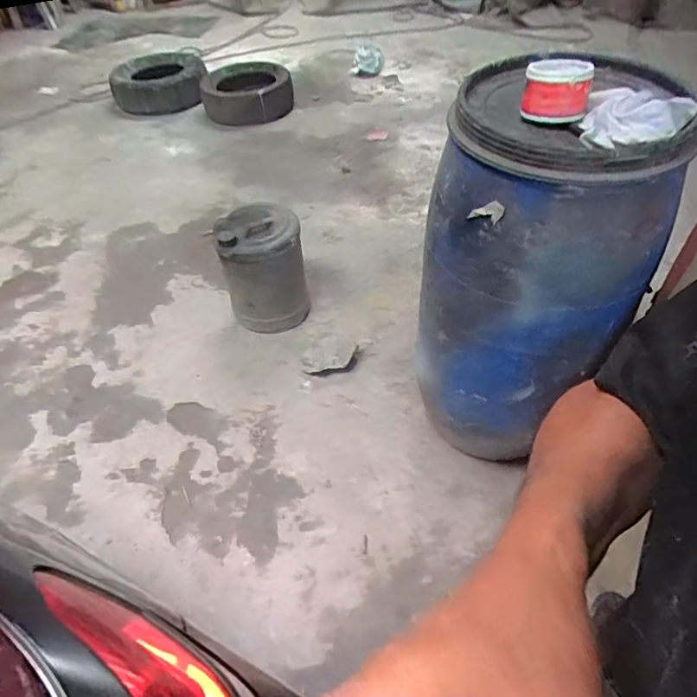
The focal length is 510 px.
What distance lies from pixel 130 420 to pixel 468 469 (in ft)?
3.427

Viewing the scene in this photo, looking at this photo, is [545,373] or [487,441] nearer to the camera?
[545,373]

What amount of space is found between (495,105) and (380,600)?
3.764ft

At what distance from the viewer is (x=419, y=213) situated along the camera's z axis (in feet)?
8.133

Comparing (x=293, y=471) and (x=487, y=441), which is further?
(x=293, y=471)

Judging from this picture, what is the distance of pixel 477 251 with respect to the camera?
0.975 m

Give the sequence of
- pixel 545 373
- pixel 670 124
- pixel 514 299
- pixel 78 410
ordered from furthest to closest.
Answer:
pixel 78 410, pixel 545 373, pixel 514 299, pixel 670 124

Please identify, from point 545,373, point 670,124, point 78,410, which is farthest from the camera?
point 78,410

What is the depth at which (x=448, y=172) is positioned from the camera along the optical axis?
99.2 centimetres

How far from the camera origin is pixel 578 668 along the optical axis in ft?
0.576

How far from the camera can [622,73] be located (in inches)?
40.16

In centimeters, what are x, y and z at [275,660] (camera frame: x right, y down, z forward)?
(-16.8, 71.8, 118.4)

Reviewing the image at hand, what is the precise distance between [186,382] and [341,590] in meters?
0.848

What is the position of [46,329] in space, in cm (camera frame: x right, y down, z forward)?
(-108.1, -7.0, 184.0)

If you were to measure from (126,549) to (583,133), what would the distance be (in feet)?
4.609

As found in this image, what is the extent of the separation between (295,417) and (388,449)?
0.311 metres

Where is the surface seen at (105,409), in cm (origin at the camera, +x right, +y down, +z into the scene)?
(-77.9, 19.5, 164.6)

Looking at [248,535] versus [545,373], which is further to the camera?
[248,535]

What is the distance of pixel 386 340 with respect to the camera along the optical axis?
1808 mm

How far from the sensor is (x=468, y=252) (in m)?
0.990

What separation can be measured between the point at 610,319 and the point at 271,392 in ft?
3.383

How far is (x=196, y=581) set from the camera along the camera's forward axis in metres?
1.292

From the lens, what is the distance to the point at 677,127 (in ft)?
2.718
